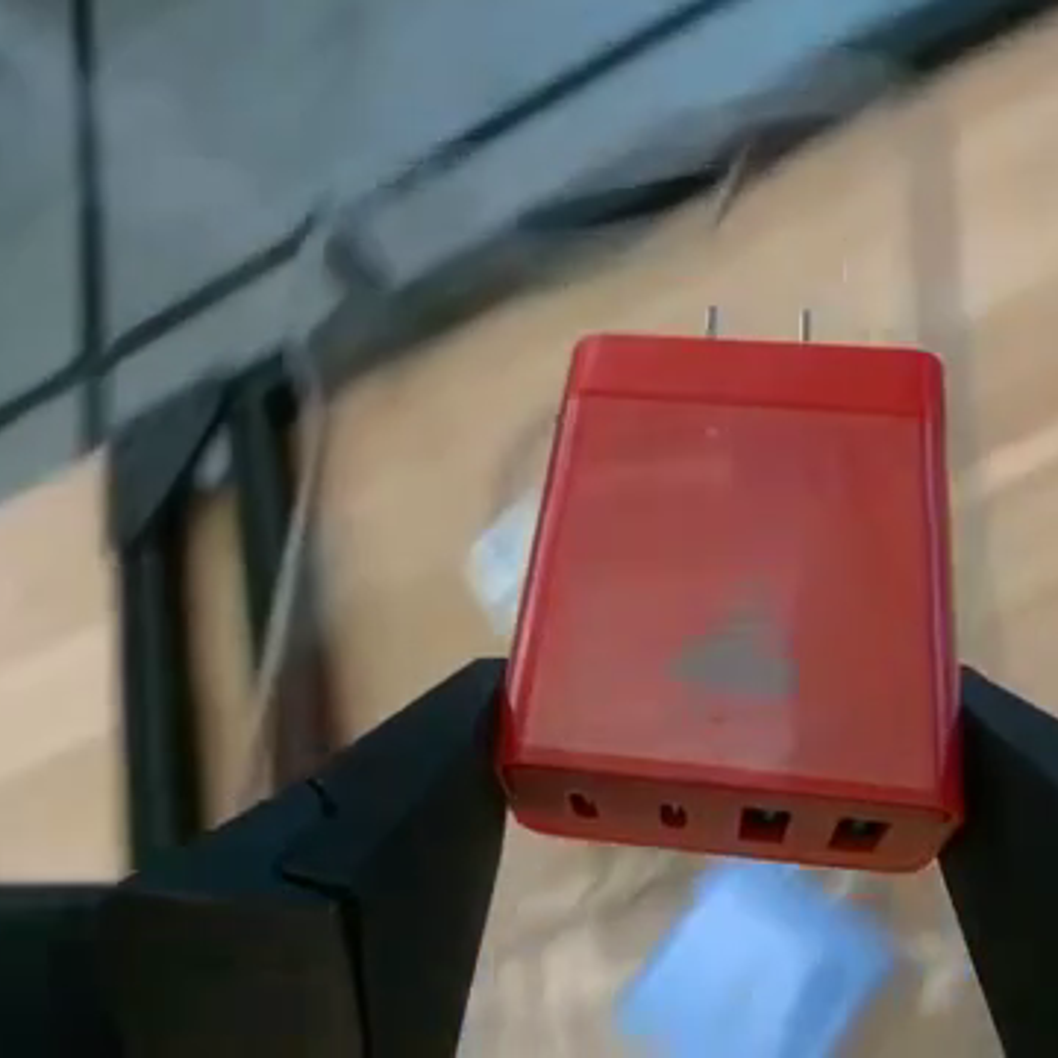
The width across the red charger block located at (733, 601) works out to 43 mm.
